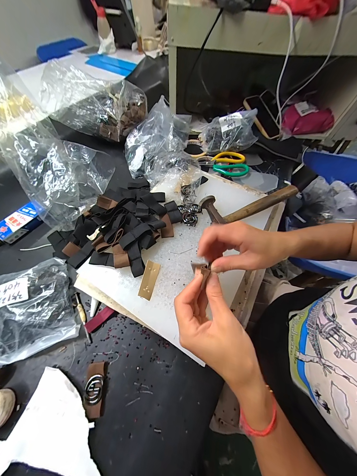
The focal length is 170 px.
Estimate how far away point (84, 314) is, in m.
0.296
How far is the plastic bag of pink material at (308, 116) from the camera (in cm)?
56.9
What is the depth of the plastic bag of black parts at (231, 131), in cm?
51.9
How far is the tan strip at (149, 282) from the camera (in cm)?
28.5
